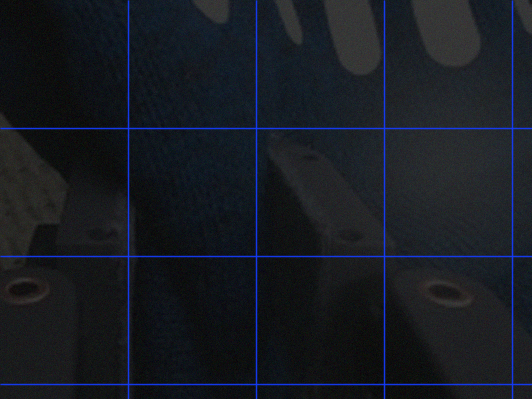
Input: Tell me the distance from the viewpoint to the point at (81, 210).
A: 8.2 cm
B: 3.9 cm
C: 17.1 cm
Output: A
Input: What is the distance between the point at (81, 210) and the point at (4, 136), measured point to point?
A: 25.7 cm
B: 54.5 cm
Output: A
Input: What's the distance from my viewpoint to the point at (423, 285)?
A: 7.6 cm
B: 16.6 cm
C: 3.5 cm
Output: A
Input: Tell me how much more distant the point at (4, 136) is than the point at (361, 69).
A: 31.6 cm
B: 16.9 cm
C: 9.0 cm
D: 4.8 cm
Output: B
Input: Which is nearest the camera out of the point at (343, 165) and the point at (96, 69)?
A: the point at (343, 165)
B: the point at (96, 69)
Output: B
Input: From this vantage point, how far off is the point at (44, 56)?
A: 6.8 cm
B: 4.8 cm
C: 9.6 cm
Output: C
